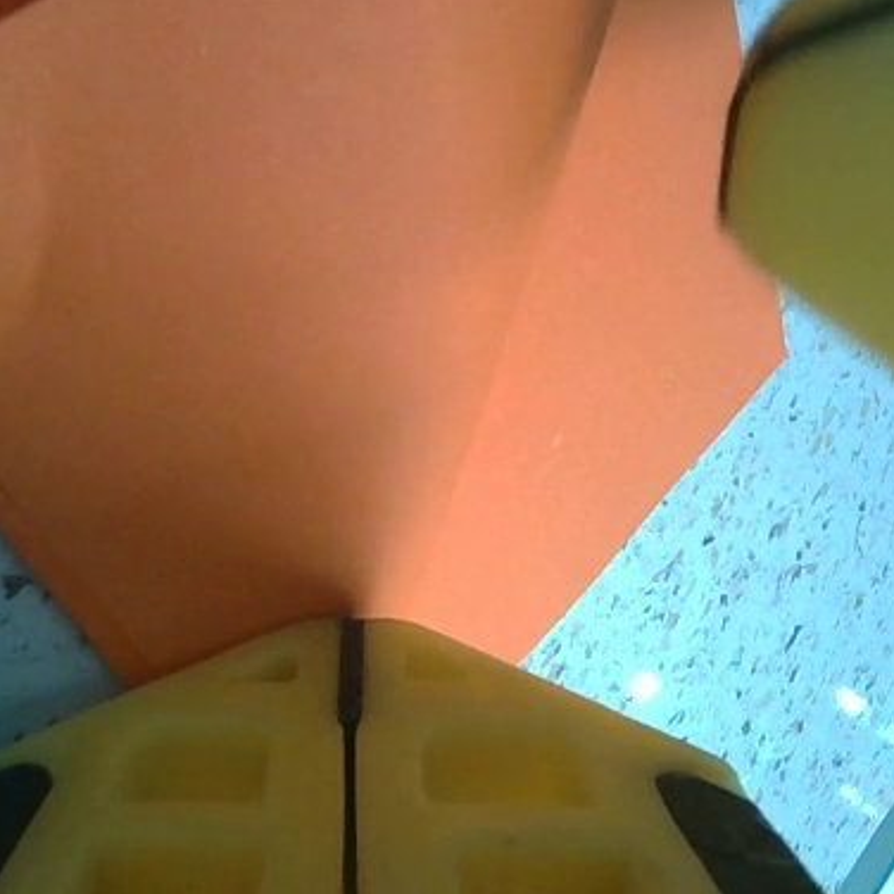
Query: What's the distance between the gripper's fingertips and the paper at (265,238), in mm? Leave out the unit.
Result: 46
